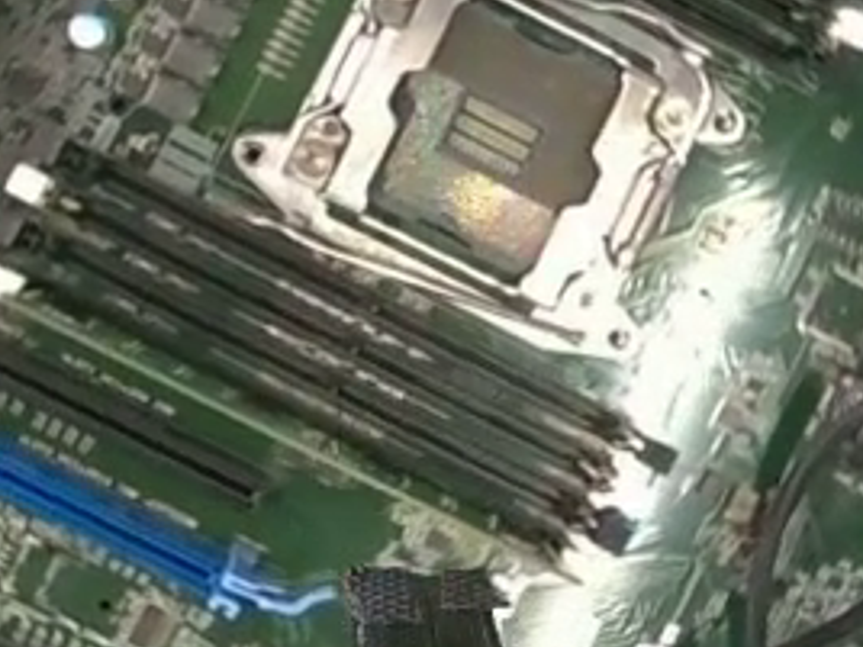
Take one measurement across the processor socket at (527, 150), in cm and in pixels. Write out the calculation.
Real size ≈ 8.5 cm
Edge pixels: (325, 63), (665, 211)
Size in pixels = sqrt((665 - 325)^2 + (211 - 63)^2) = 371 px
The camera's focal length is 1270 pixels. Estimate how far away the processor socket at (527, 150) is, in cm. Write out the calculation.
Depth = focal length * real size / size in pixels = 1270 * 8.5 / 371 = 29.1 cm
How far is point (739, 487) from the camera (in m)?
0.29
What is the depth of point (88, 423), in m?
0.28
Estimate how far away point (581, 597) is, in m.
0.29
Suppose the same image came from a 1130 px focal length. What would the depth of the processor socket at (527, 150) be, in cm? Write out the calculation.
Depth = focal length * real size / size in pixels = 1130 * 8.5 / 371 = 25.9 cm
